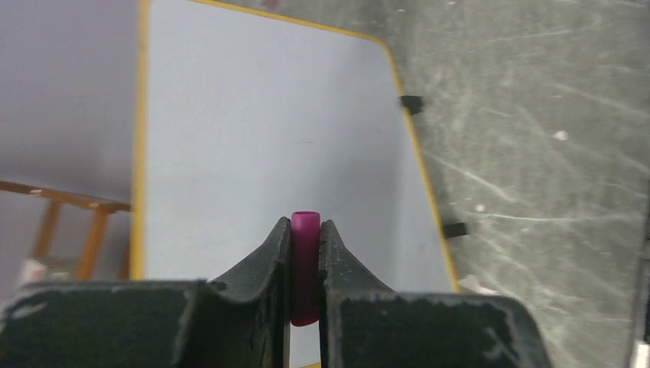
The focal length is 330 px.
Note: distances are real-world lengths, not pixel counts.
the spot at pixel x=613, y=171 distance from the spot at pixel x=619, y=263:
85 millimeters
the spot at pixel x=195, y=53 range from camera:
294 millimeters
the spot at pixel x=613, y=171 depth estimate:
308 millimeters
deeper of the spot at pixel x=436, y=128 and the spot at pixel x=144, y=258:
The spot at pixel x=436, y=128
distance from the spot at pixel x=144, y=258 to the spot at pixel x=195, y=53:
183 millimeters
